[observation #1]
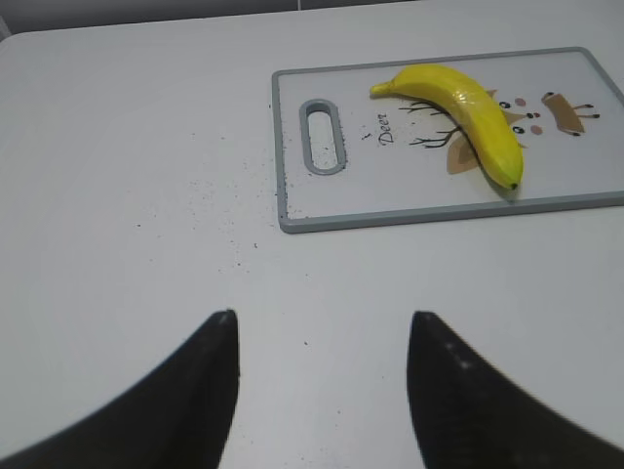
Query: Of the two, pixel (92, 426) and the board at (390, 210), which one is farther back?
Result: The board at (390, 210).
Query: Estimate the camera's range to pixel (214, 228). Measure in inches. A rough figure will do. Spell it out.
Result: Seventeen inches.
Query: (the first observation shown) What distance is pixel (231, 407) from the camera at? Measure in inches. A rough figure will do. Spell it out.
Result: Four inches.
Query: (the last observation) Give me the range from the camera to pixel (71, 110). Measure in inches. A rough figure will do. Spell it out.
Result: Twenty-two inches.
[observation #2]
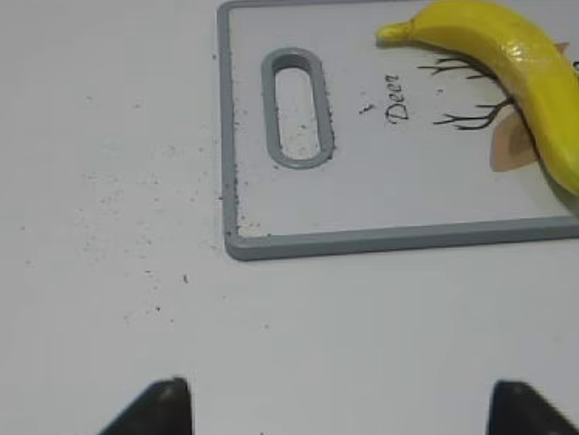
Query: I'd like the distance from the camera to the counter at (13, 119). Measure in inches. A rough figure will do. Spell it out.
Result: Twenty inches.
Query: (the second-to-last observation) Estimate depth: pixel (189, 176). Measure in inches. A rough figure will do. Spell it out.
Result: Eighteen inches.
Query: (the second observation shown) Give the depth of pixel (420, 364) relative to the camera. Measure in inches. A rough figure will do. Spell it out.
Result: Fourteen inches.
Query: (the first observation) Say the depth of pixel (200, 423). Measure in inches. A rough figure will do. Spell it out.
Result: Three inches.
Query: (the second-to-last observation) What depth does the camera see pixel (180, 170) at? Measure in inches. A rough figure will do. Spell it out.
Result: Nineteen inches.
